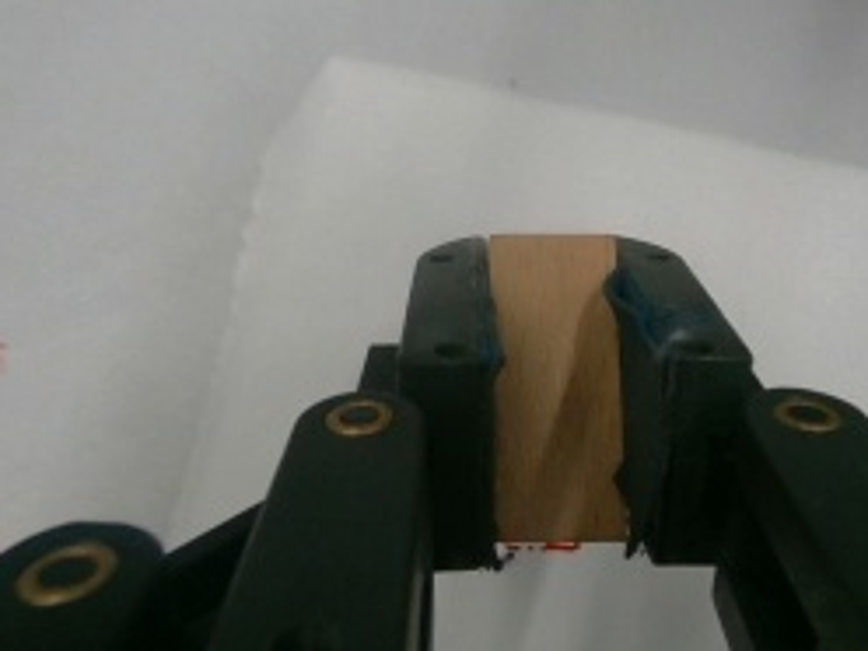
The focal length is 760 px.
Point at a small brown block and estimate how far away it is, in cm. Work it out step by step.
Location: (558, 393)
Edge pixels: (553, 234), (562, 542)
Span in pixels = √((562 - 553)² + (542 - 234)²) = 308 px
True span ≈ 4.0 cm
Depth = focal length · true span / span in pixels = 760 · 4.0 / 308 = 9.9 cm
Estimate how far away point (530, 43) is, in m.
0.149
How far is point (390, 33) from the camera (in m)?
0.151
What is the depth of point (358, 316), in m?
0.137
